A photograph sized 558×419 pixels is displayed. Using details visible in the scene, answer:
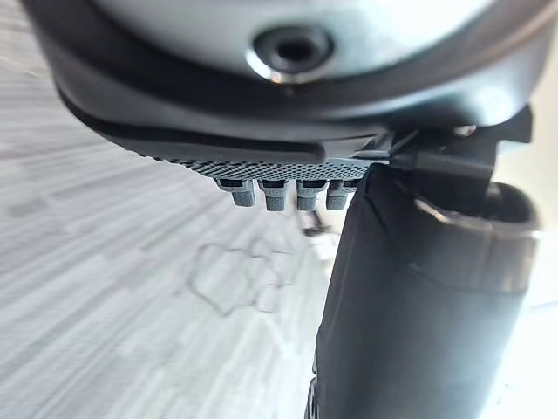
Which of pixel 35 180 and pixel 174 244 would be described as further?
pixel 174 244

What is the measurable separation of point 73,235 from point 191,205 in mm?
409

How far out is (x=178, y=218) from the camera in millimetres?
922

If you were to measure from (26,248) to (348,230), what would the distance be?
73.6 centimetres

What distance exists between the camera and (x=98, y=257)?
2.164 ft

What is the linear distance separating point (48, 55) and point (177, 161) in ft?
0.122

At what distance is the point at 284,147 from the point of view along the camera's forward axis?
0.067m

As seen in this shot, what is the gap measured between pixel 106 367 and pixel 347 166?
2.561 feet

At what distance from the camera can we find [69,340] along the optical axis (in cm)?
56.1

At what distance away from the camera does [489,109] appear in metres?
0.048

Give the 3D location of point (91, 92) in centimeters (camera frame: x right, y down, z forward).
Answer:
(-3.9, -2.6, 5.1)

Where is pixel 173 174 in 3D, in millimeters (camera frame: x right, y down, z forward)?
(-431, -182, 960)

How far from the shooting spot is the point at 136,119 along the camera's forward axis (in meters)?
0.057

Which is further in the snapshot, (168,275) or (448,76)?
(168,275)

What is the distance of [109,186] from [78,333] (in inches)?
15.20

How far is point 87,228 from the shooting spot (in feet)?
2.152

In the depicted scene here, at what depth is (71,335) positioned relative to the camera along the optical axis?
22.32 inches

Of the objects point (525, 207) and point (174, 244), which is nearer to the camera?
point (525, 207)

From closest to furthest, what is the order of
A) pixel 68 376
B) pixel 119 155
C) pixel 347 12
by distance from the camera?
1. pixel 347 12
2. pixel 68 376
3. pixel 119 155

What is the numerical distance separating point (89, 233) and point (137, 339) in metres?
0.300

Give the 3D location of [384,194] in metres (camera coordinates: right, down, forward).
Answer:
(0.020, -0.006, 0.056)

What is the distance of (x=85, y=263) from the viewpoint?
2.070 feet

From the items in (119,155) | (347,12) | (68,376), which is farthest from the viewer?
(119,155)
